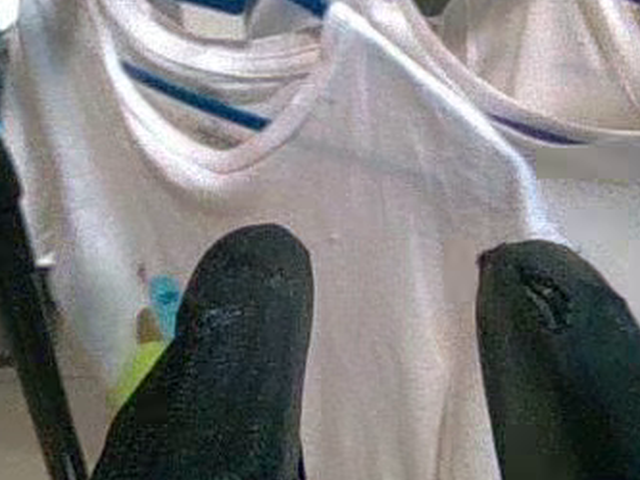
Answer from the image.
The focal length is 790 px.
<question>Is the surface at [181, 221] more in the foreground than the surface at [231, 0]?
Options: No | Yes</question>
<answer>No</answer>
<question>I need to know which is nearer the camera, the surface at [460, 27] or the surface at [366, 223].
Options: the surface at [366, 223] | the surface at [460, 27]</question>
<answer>the surface at [366, 223]</answer>
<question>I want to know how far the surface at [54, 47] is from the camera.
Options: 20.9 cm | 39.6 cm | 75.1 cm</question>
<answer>39.6 cm</answer>
